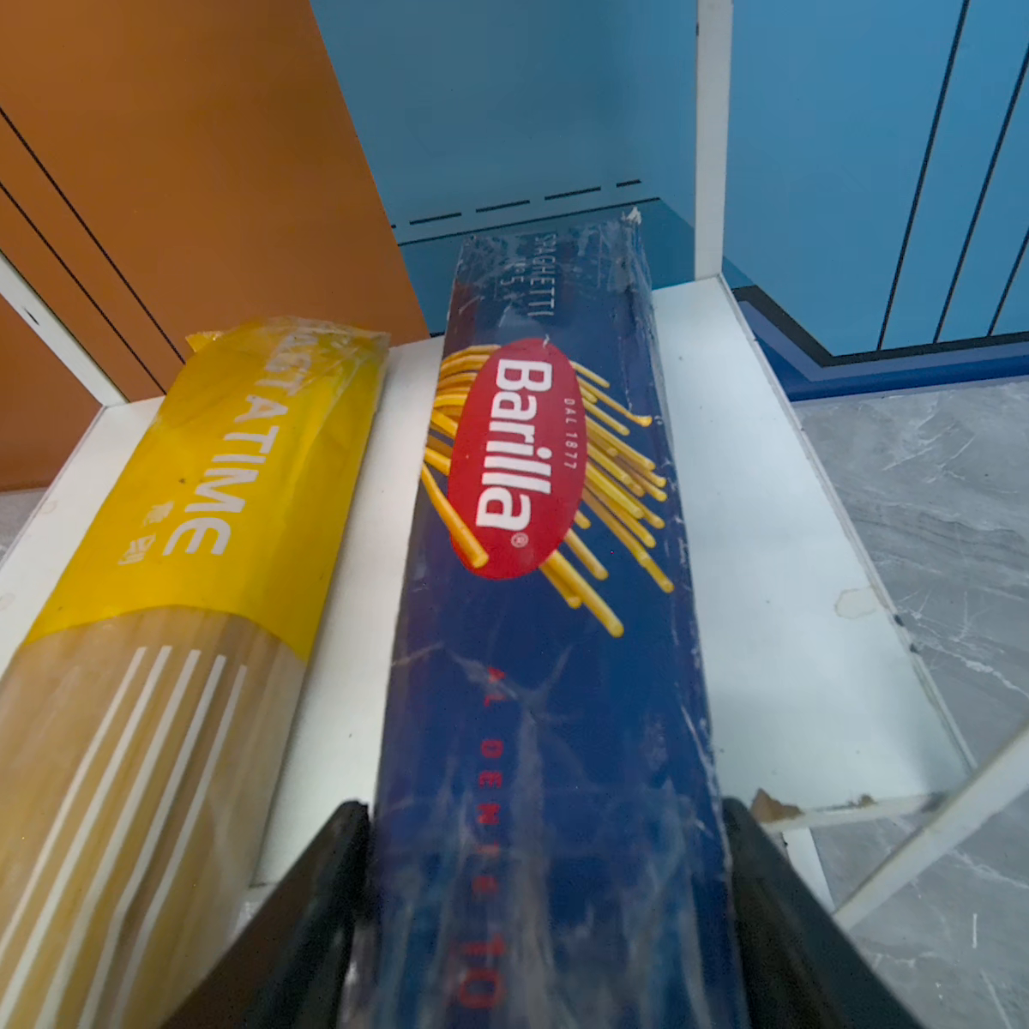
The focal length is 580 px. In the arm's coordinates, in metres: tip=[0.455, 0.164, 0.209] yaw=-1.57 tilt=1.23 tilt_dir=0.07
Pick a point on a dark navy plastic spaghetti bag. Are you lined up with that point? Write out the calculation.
Dark navy plastic spaghetti bag: pixel (549, 859)
Going straight down, the gripper lands at: (543, 828)
Offset right in the picture ≈ 0.003 m
Offset up in the picture ≈ -0.007 m
Picture right, in the arm's axes = (cos(yaw), sin(yaw)) = (cos(-1.57), sin(-1.57)) = (0.001, -1.000)
Picture up, in the arm's axes = (-sin(yaw), cos(yaw)) = (1.000, 0.001)
Move = offset right × picture right + offset up × picture up = 0.003 × (0.001, -1.000) + (-0.007) × (1.000, 0.001) = (-0.007, -0.003) m
New position = tip + move = (0.455, 0.164) + (-0.007, -0.003) = (0.448, 0.161) m
Distance to move = √((-0.007)² + (-0.003)²) = 0.008 m
Lined up (within 0.02 m)? 0.008 < 0.02, so yes
